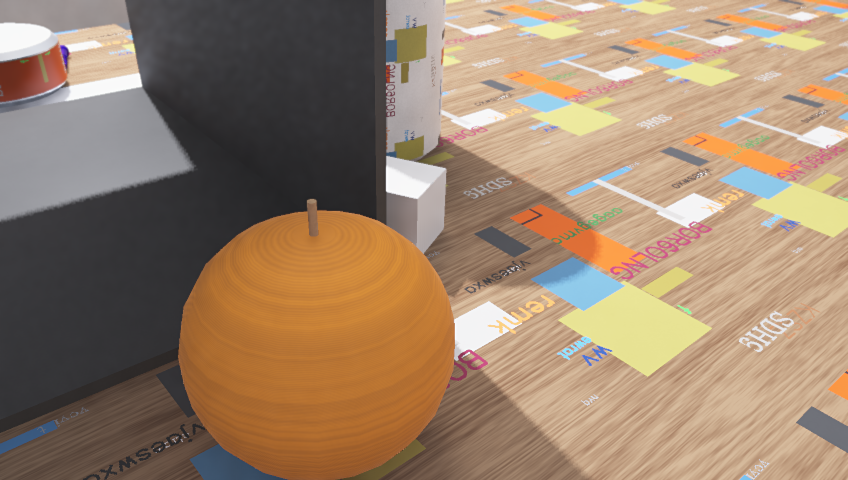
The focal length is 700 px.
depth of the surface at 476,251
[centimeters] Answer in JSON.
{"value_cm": 32.3}
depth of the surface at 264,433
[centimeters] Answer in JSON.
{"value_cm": 17.5}
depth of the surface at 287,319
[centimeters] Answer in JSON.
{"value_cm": 17.1}
